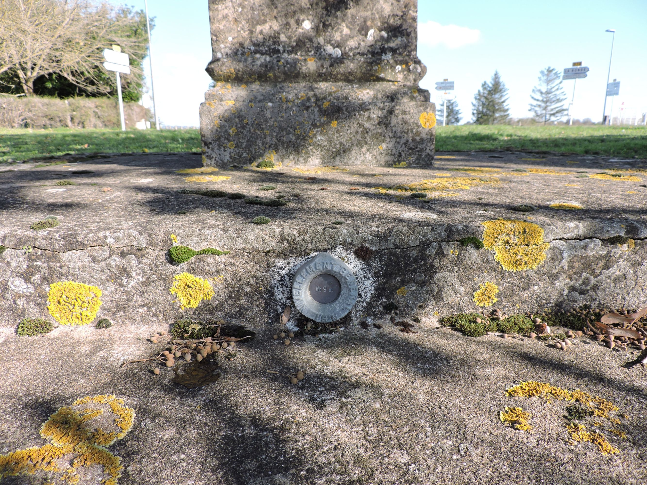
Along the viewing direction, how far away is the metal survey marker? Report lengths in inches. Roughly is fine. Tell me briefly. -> Roughly 18 in from the viewpoint.
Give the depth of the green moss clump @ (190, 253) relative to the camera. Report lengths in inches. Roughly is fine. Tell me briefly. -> About 18 in.
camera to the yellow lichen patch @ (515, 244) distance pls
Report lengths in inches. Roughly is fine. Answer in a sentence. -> The yellow lichen patch @ (515, 244) sits about 18 in away.
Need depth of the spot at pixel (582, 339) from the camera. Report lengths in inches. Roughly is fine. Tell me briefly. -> Around 17 in.
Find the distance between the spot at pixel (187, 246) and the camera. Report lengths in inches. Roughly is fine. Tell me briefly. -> About 18 in from the camera.
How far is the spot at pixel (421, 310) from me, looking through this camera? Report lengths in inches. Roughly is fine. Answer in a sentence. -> It's about 18 in away.
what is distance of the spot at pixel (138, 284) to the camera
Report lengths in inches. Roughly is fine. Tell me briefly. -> Maybe 18 in.
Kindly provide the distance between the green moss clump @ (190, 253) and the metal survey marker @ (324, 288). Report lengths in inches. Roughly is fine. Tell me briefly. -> Best guess: 5 in.
